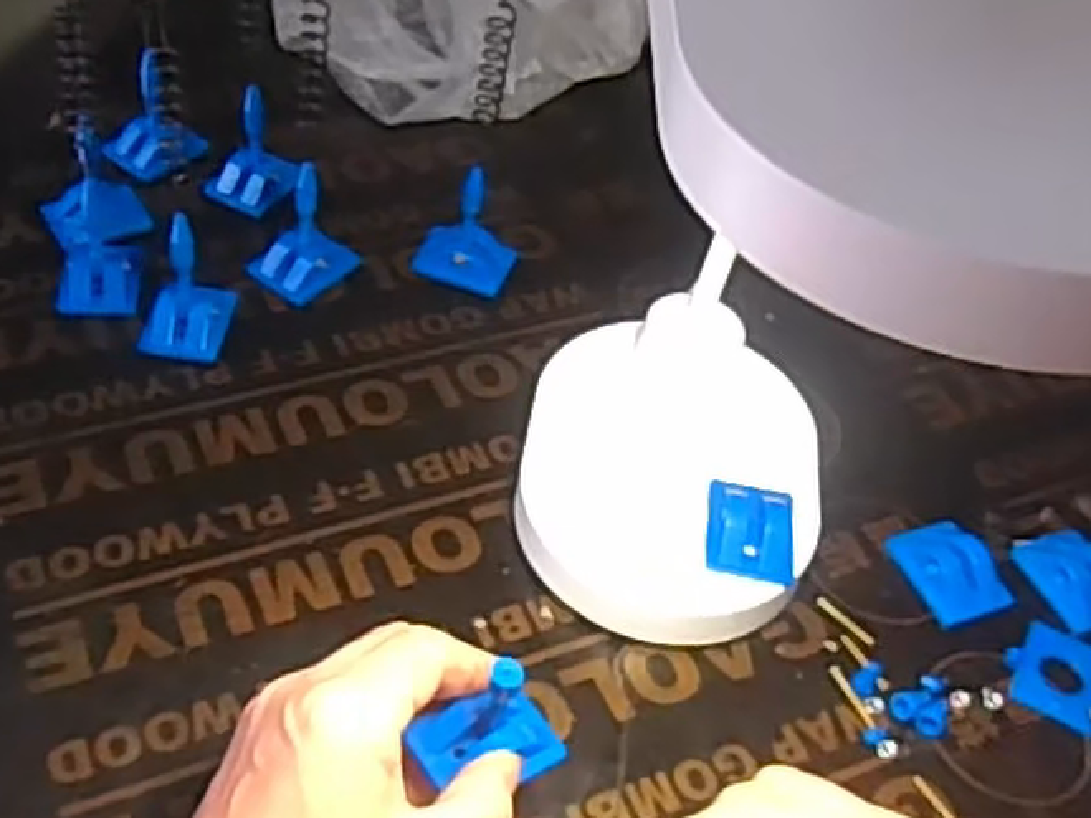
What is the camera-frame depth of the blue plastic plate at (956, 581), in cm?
51.1
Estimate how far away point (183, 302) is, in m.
0.532
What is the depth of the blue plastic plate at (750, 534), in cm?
48.2
